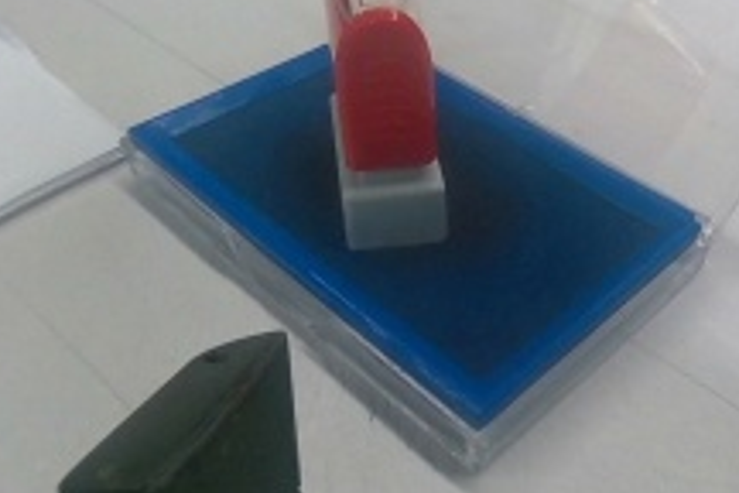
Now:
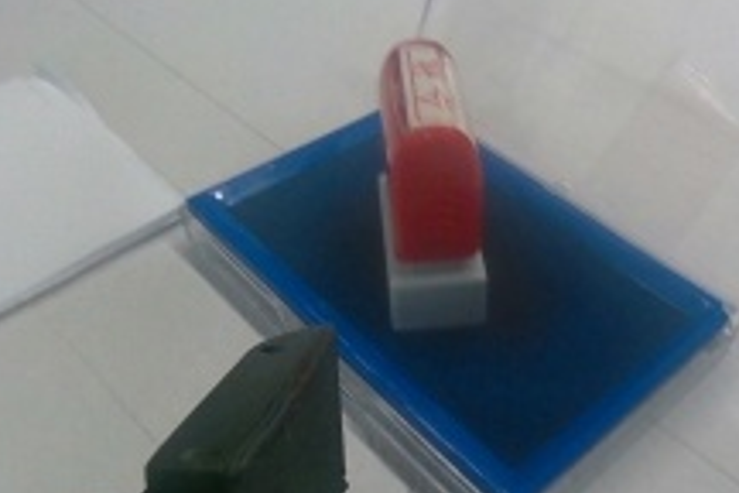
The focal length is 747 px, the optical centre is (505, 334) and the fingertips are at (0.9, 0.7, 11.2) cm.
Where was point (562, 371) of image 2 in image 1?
[529, 285]
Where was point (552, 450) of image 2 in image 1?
[520, 362]
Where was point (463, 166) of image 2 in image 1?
[414, 59]
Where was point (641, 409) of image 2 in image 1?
[613, 321]
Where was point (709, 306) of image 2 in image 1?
[681, 220]
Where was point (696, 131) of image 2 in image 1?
[660, 61]
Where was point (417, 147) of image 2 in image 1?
[362, 34]
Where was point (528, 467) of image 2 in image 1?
[496, 382]
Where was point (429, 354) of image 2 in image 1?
[388, 268]
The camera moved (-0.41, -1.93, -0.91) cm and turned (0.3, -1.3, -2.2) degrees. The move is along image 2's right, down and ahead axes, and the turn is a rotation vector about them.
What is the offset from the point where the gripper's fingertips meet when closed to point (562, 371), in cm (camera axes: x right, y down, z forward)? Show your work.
Same point in image 1: (529, 285)
Lens distortion: small
Without the rotation = (529, 285) rotated by (-0.3, 1.3, 2.2) degrees = (548, 290)
Disparity in y = 290 - 371 = -81 px
Pixels from centre = 290 - 334 = -44 px
Depth = (focal length · move down - pixels from centre · move ahead) / disparity = (747 · (-1.93) - (-44) · (-0.91)) / (-81) = (-1441.71 - 40.04) / (-81) = -1481.75 / (-81) = 18.3 cm
Right of the camera = (x - centre x) · depth / focal length = (562 - 505) · 18.3 / 747 = 1.4 cm
Down from the camera = (y - centre y) · depth / focal length = (371 - 334) · 18.3 / 747 = 0.9 cm
Offset = (right, down, depth) - fingertips = (1.4, 0.9, 18.3) - (0.9, 0.7, 11.2) = (0.5, 0.2, 7.1) cm
Between the fingers? no
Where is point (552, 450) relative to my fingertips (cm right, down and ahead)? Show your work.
Same point in image 1: (520, 362)
Lens distortion: small
Without the rotation = (520, 362) rotated by (-0.3, 1.3, 2.2) degrees = (536, 367)
Disparity in y = 367 - 450 = -83 px
Pixels from centre = 367 - 334 = 33 px
Depth = (focal length · move down - pixels from centre · move ahead) / disparity = (747 · (-1.93) - 33 · (-0.91)) / (-83) = (-1441.71 - (-30.03)) / (-83) = -1411.68 / (-83) = 17.0 cm
Right of the camera = (x - centre x) · depth / focal length = (552 - 505) · 17.0 / 747 = 1.1 cm
Down from the camera = (y - centre y) · depth / focal length = (450 - 334) · 17.0 / 747 = 2.6 cm
Offset = (right, down, depth) - fingertips = (1.1, 2.6, 17.0) - (0.9, 0.7, 11.2) = (0.2, 1.9, 5.8) cm
Between the fingers? no
